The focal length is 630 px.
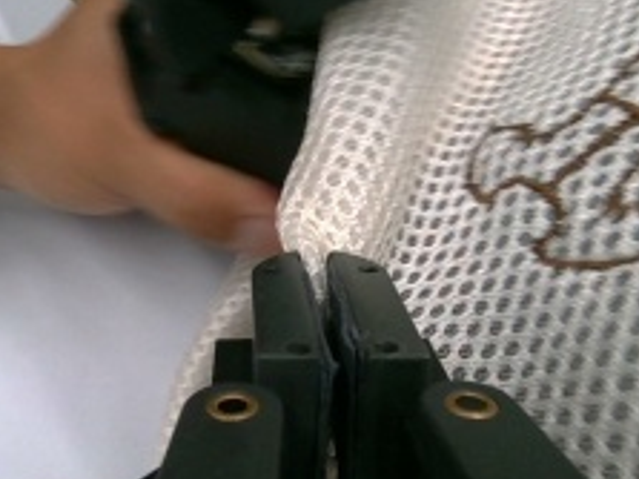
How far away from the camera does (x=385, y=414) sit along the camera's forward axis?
75mm

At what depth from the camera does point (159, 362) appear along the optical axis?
0.712ft

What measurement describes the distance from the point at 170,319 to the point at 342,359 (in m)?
0.154

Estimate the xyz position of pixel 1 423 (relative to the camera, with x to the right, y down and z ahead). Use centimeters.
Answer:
(-10.7, 6.2, 19.9)

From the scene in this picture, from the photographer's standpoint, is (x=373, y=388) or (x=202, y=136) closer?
(x=373, y=388)

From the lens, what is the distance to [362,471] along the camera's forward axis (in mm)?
75

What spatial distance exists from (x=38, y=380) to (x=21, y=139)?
3.37 inches

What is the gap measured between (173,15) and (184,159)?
1.32 inches

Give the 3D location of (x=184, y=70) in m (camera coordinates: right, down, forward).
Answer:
(-0.028, -0.035, 0.127)

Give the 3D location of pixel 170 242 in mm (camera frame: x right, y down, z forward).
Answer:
(-60, 1, 245)

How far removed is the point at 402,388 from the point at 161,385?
0.156m

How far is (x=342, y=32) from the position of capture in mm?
139

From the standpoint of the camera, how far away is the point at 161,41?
0.408 feet

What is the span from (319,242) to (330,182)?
12 mm

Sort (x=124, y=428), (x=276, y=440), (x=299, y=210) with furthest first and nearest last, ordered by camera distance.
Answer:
(x=124, y=428) → (x=299, y=210) → (x=276, y=440)

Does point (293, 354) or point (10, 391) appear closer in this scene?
point (293, 354)

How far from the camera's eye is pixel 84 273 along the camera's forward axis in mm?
233

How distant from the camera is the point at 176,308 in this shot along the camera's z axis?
22.9cm

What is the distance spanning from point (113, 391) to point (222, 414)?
0.521 ft

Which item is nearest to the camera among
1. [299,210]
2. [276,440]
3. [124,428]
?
[276,440]

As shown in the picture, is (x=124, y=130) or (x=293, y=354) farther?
(x=124, y=130)

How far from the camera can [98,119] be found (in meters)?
0.152

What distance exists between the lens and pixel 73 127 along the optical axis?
0.520 ft
